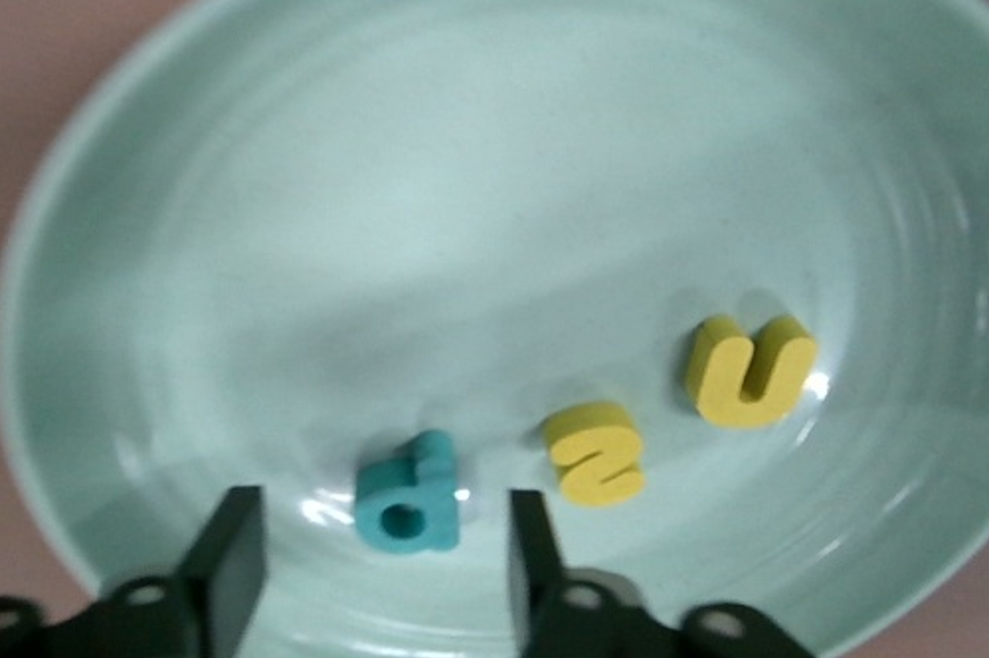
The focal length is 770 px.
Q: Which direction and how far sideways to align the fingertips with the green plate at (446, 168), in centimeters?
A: Right by 1.2 centimeters.
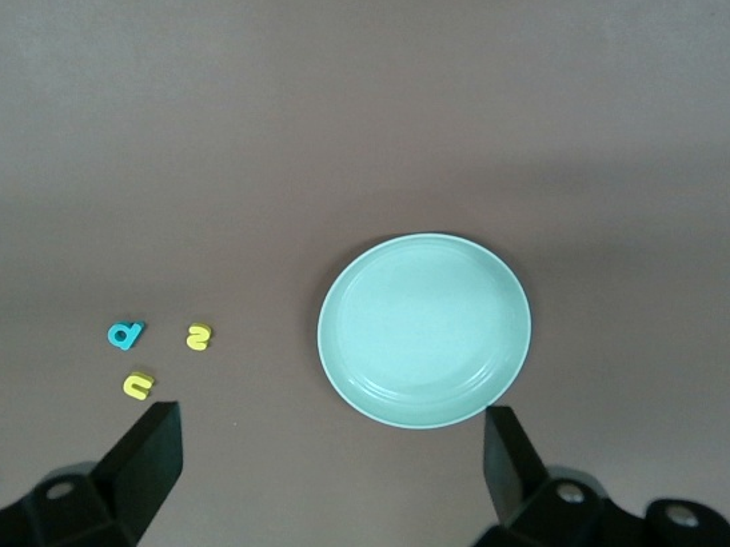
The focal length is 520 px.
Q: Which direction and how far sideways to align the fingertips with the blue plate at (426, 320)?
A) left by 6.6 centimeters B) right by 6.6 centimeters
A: B) right by 6.6 centimeters
